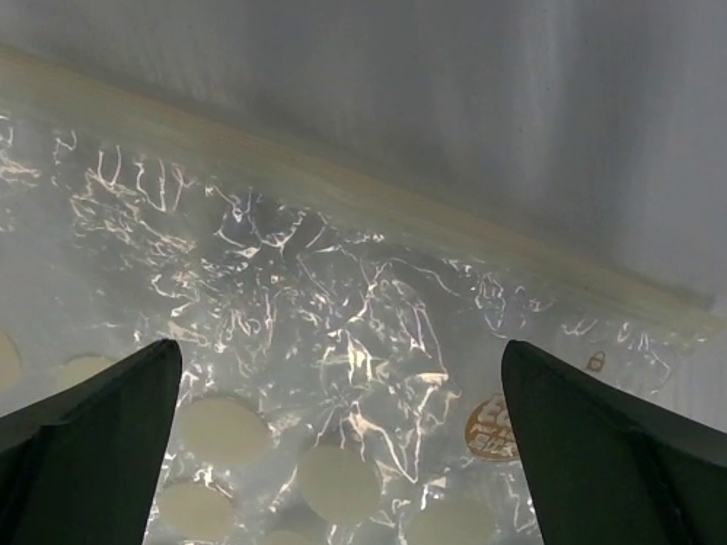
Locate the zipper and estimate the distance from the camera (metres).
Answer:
[311, 171], 0.143 metres

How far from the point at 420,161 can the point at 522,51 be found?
0.033 meters

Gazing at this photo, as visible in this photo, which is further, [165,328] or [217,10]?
[165,328]

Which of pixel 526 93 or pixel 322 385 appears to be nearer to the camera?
pixel 526 93

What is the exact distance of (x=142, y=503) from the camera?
0.395 feet

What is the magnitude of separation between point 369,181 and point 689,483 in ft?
0.315

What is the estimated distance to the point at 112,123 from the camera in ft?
0.454

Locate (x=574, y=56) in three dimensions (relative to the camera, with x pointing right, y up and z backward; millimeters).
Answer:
(47, 48, -129)

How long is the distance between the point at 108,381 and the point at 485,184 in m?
0.097

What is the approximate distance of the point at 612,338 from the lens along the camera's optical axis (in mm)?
165

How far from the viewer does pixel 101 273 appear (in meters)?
0.159

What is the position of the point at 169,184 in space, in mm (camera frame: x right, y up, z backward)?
(-50, 23, -146)

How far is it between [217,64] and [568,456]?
0.369 feet

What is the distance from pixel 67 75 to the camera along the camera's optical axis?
13.3 cm

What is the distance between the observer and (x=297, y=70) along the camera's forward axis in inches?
5.17

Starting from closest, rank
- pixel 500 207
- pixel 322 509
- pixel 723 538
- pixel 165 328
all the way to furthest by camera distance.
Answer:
pixel 723 538, pixel 500 207, pixel 165 328, pixel 322 509

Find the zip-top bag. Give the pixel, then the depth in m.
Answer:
(311, 360), 0.172 m

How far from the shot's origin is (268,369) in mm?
174

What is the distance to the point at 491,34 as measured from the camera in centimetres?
12.7
